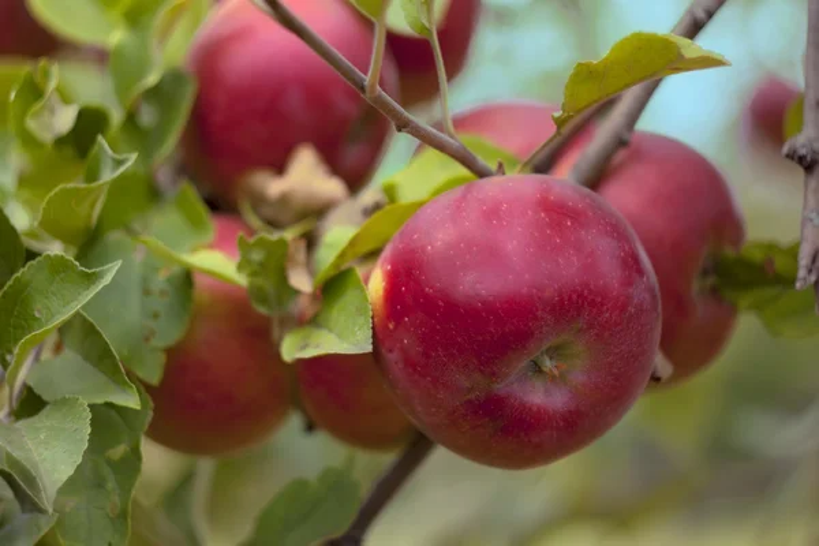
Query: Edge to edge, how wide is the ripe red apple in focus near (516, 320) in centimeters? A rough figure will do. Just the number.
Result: 8
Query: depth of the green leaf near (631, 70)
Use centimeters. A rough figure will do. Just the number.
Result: 37
